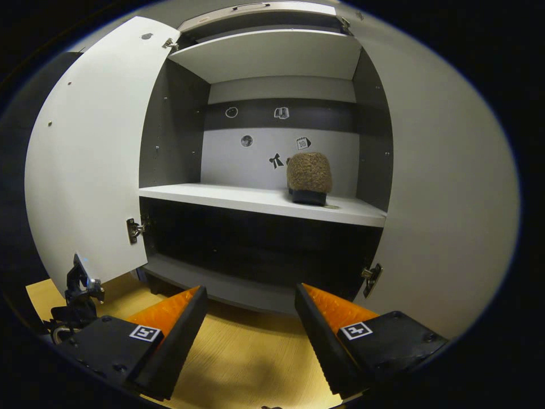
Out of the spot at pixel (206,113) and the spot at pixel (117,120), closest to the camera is the spot at pixel (117,120).
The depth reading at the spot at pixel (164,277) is 31.1 centimetres.
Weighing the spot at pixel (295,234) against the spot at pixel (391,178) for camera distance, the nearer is the spot at pixel (391,178).
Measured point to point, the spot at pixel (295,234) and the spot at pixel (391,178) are 35.3 centimetres apart.
